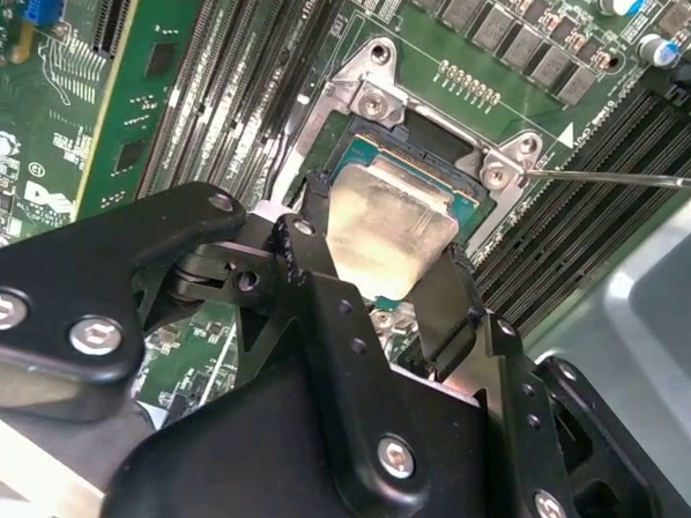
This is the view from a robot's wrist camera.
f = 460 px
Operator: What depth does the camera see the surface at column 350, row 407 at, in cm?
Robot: Roughly 6.5cm
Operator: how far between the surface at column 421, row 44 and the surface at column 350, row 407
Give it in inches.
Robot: Roughly 4.2in
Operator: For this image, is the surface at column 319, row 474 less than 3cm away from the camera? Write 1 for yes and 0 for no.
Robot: 0
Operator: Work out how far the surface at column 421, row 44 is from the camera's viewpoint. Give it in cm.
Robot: Roughly 13.1cm
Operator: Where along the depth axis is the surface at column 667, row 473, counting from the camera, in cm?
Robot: Roughly 13.0cm
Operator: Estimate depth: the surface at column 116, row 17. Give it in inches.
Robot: Roughly 4.7in
